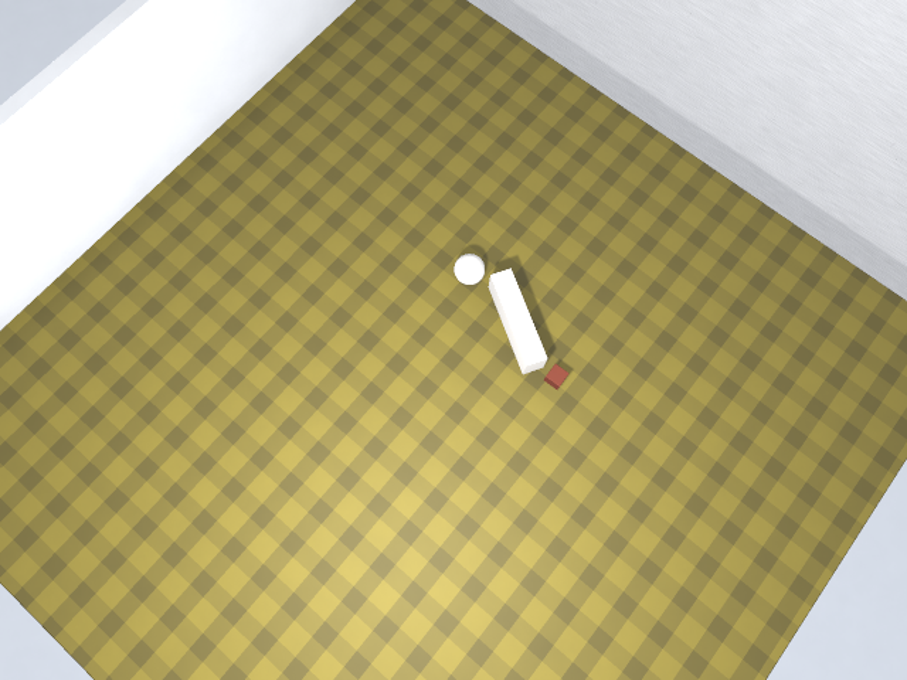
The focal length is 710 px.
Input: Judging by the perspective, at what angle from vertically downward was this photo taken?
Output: 17 deg
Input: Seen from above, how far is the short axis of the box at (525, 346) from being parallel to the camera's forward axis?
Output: 71 deg
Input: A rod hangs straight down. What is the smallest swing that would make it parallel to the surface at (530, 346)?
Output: 90 deg
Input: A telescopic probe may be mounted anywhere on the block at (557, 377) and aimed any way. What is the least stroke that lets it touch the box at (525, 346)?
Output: 11 millimeters
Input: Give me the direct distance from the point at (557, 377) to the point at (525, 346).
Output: 62 millimeters
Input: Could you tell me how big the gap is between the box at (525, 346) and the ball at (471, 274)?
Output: 12 millimeters
